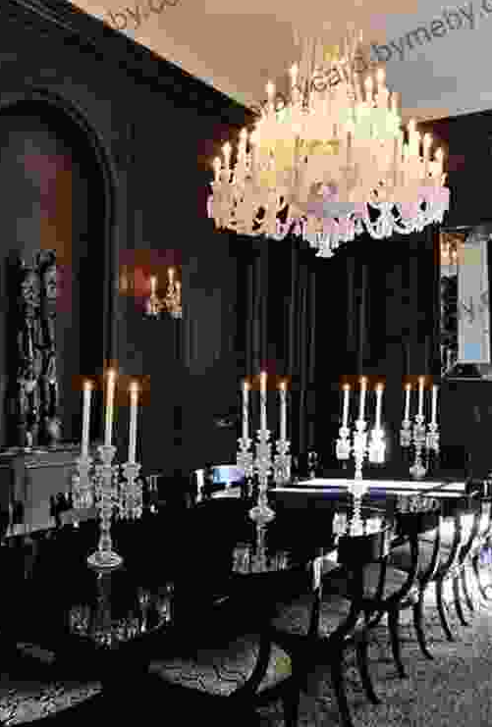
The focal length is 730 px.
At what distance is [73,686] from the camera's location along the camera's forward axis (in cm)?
212

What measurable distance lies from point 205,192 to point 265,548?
4.85m

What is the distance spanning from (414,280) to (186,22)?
11.1 feet

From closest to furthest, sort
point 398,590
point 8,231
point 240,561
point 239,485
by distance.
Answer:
point 240,561 < point 398,590 < point 239,485 < point 8,231

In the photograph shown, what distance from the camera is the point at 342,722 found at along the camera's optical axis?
2.74m

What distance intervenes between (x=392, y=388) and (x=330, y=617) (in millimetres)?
5025

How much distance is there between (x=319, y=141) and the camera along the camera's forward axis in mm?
4266

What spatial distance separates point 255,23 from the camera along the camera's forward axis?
596cm

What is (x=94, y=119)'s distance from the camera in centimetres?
563

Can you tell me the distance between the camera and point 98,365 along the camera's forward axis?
571cm

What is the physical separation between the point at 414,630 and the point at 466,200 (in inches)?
191

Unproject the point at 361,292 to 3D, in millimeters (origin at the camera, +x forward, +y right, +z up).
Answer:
(7871, 1229, 749)

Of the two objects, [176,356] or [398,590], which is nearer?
[398,590]

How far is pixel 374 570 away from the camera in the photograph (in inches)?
141

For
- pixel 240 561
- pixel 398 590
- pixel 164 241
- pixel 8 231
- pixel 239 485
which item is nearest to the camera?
pixel 240 561

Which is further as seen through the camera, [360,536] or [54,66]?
[54,66]

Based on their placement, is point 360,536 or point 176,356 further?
point 176,356

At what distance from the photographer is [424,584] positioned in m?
3.45

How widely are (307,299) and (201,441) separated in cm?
231

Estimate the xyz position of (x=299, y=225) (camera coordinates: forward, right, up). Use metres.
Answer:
(4.84, 0.34, 0.90)

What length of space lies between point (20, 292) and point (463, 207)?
4.58 m

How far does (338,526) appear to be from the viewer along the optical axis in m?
3.11

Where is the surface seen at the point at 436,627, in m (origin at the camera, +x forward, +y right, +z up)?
(4.02, 1.05, -1.46)
